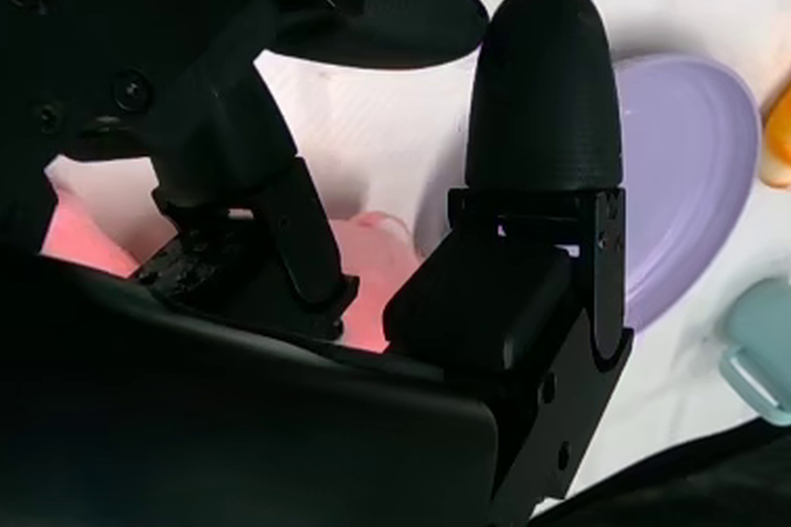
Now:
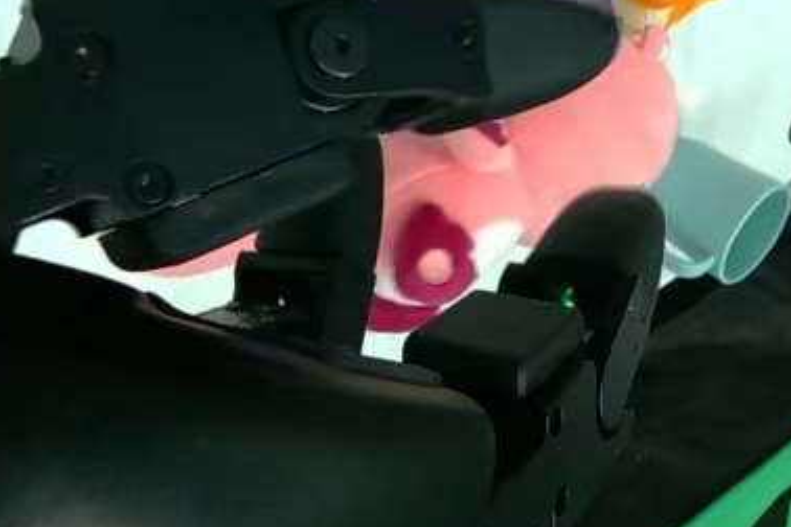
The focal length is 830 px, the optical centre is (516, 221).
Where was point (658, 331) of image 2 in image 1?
[715, 467]
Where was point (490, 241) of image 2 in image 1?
hidden
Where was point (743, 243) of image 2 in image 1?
out of view
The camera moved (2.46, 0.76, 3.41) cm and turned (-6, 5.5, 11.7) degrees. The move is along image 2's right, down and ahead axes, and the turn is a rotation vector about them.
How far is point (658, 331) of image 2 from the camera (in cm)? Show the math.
Match in image 1: (715, 467)
Lens distortion: small
With the camera's turn undone = (715, 467) rotated by (6, -5.5, -11.7) degrees = (664, 336)
Parallax in x = 664 - 658 = 6 px, too small to triangulate
Estimated depth: about 101.8 cm
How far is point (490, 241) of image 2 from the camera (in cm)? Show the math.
Match in image 1: hidden, so can't triangulate
Estimated depth: about 33.0 cm
